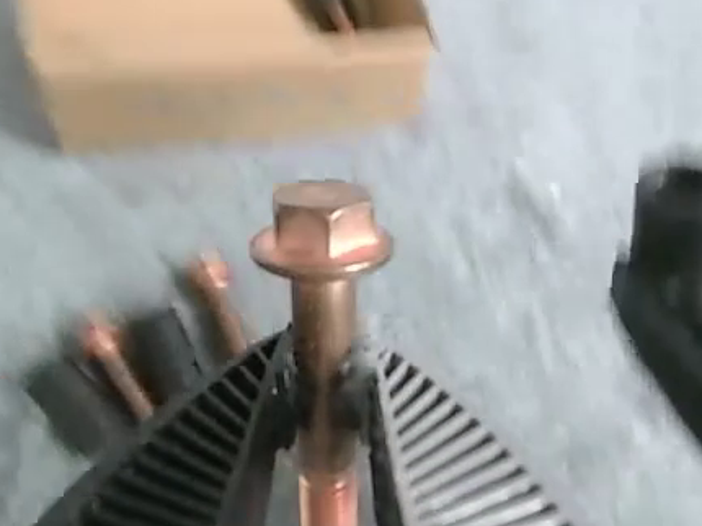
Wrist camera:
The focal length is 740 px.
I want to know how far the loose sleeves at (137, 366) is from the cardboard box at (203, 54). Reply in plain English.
Measured in 3D, the distance from the loose sleeves at (137, 366) to the cardboard box at (203, 54) is 11.7 cm.
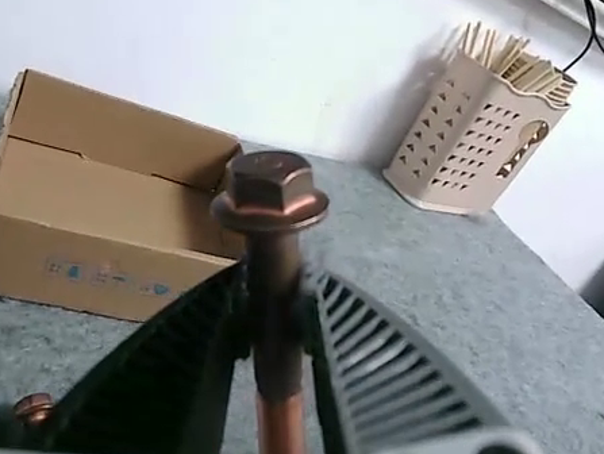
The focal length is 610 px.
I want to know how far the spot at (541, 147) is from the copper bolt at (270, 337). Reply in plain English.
Measured in 3D, the distance from the spot at (541, 147) to the copper bolt at (270, 337) is 78.4 cm.
